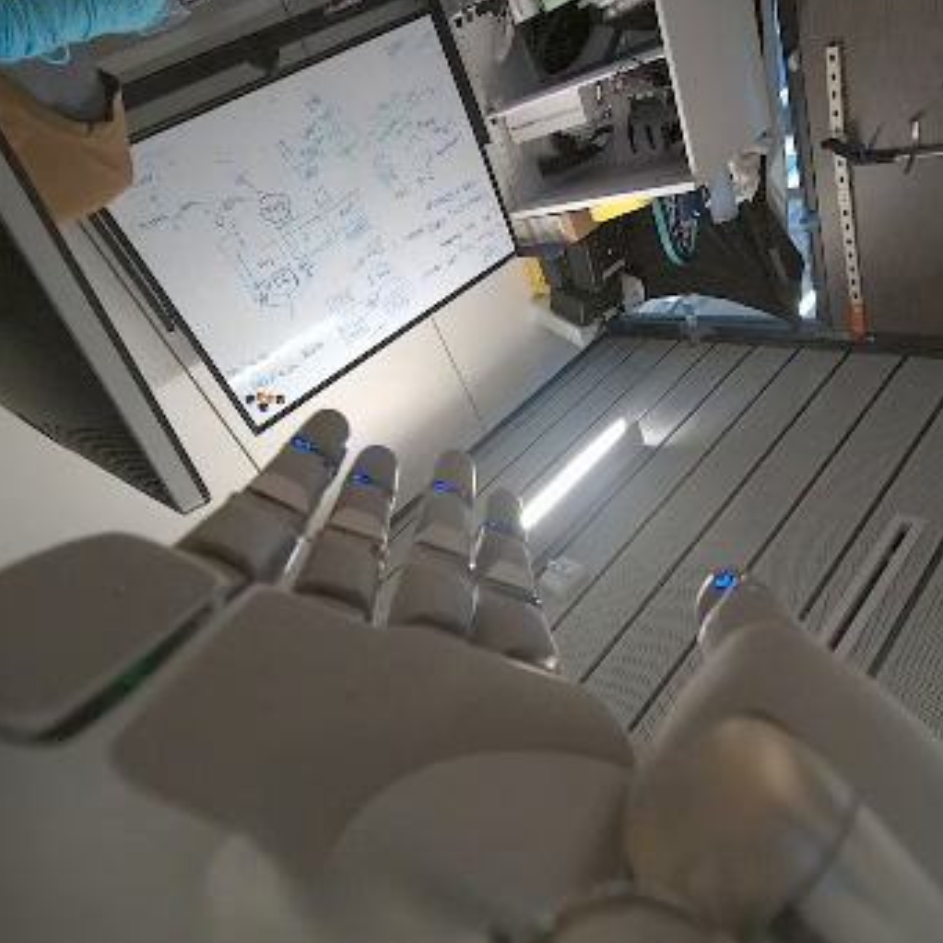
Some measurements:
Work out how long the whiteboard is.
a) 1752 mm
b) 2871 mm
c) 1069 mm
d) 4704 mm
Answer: c
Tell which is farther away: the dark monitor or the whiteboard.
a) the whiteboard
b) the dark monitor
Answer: a
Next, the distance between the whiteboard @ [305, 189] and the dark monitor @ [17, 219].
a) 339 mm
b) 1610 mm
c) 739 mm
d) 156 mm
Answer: b
